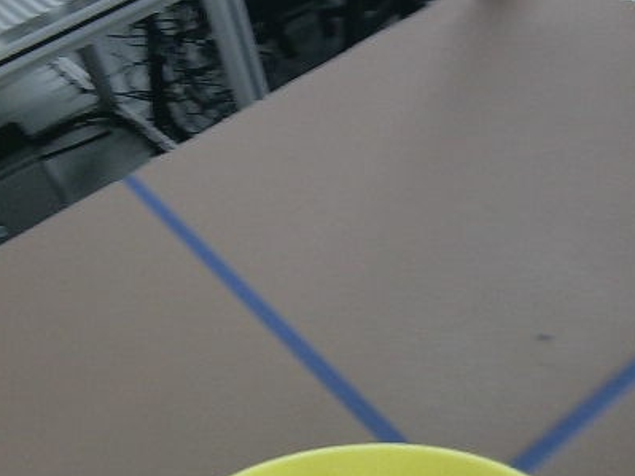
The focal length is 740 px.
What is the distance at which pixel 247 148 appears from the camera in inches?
23.10

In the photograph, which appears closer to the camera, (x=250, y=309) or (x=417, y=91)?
(x=250, y=309)

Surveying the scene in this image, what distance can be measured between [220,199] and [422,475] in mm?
386

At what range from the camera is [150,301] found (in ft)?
1.564

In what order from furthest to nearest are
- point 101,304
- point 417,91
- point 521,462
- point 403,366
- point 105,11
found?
point 105,11
point 417,91
point 101,304
point 403,366
point 521,462

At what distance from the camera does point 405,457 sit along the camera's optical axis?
0.180 m

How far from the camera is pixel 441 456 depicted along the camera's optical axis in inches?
7.02

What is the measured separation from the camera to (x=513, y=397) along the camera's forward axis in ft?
1.158

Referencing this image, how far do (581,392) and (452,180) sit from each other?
0.603 ft

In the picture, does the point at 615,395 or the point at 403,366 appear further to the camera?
the point at 403,366

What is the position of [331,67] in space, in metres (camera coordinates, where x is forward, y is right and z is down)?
(0.649, 0.013, -0.149)

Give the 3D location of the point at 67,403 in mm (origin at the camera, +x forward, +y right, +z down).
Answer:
(427, -145, 96)

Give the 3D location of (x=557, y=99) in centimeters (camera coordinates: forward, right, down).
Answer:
(52.8, 17.1, -9.8)

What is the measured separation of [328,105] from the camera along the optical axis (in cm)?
60.2

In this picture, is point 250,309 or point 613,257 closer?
point 613,257

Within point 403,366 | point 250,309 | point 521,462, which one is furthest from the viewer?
point 250,309

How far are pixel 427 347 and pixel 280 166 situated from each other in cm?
21.7

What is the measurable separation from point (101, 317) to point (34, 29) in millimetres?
699

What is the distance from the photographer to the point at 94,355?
0.451 metres

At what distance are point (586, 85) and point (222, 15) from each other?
0.737 m

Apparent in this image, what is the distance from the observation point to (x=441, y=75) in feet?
1.945

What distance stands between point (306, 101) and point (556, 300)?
303 millimetres

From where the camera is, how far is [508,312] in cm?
39.3
